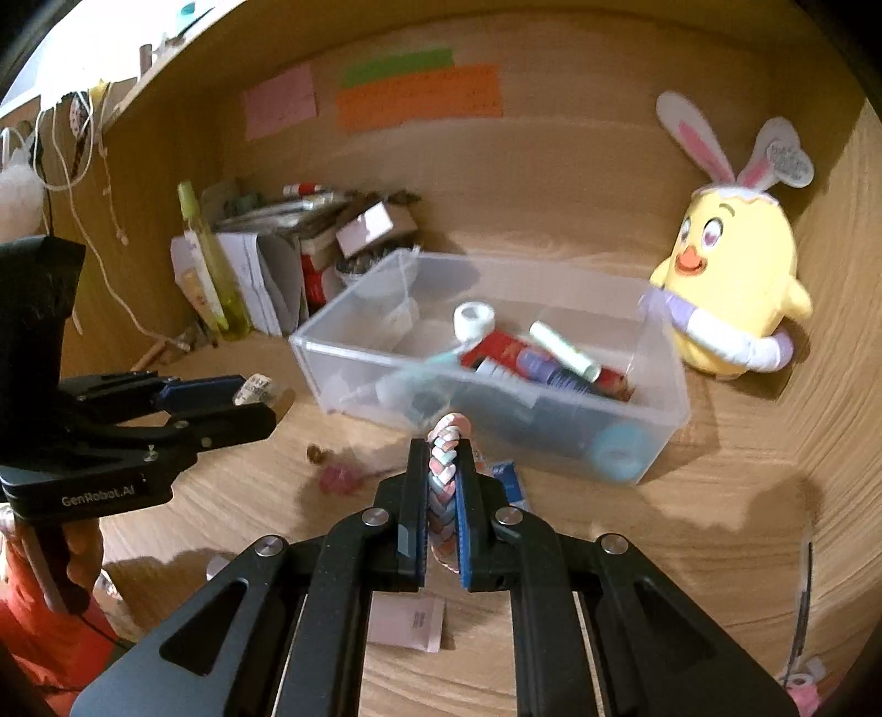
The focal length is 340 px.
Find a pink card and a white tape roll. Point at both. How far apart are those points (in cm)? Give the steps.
Pink card: at (283, 100), depth ≈ 33.3 cm
White tape roll: at (473, 317), depth ≈ 33.1 cm
Offset in the image plane ≈ 41.0 cm
Depth offset = 33.3 − 33.1 = 0.2 cm
Straight-line distance = √(offset in the image plane² + depth offset²) = √(41.0² + 0.2²) = 41.0 cm
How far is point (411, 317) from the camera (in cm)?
36.4
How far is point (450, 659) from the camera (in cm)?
12.6
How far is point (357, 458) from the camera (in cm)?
23.9
